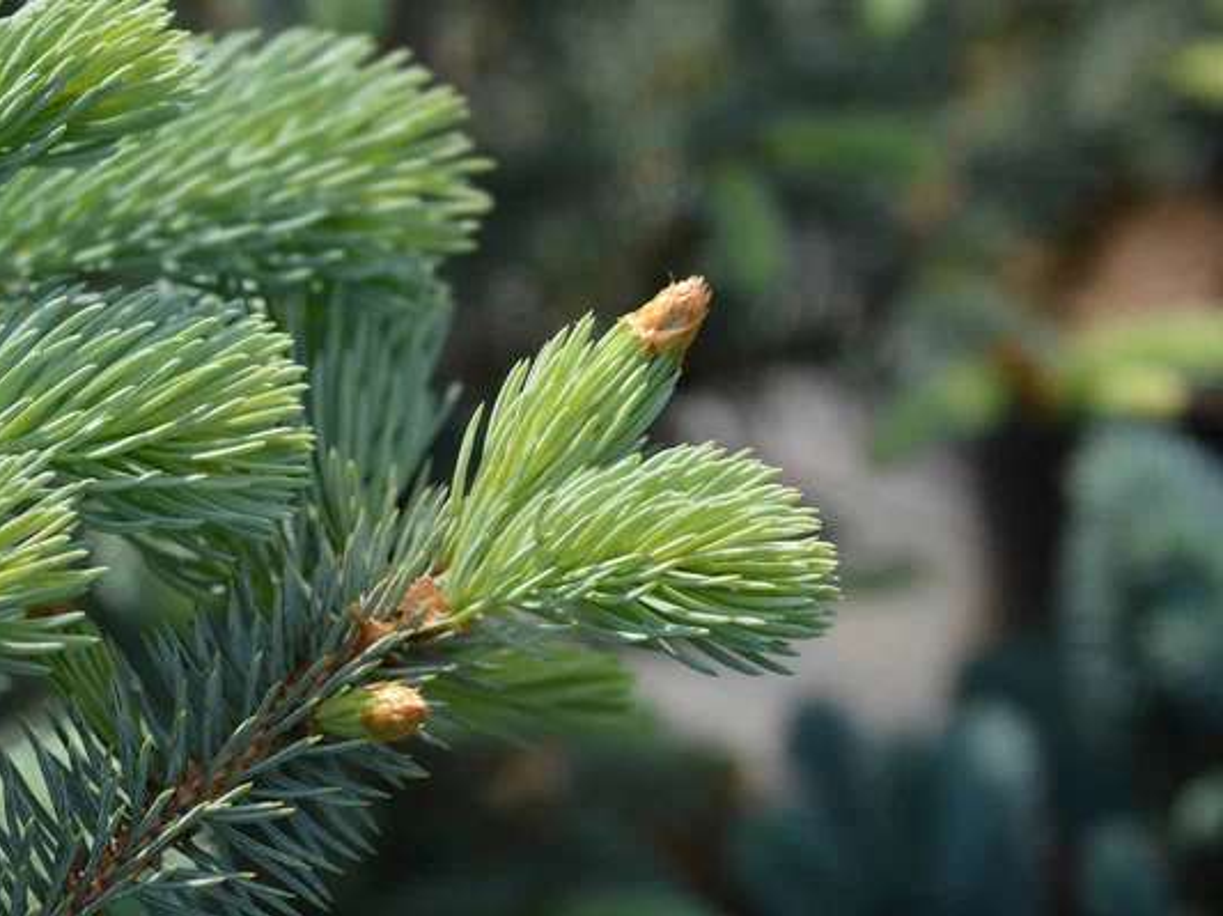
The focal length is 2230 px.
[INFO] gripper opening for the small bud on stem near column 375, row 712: 7 millimetres
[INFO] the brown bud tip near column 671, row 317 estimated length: 11 millimetres
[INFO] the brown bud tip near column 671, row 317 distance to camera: 276 millimetres
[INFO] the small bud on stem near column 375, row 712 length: 13 millimetres
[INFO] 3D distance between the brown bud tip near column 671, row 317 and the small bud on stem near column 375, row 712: 61 millimetres
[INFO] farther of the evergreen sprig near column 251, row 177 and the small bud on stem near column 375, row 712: the evergreen sprig
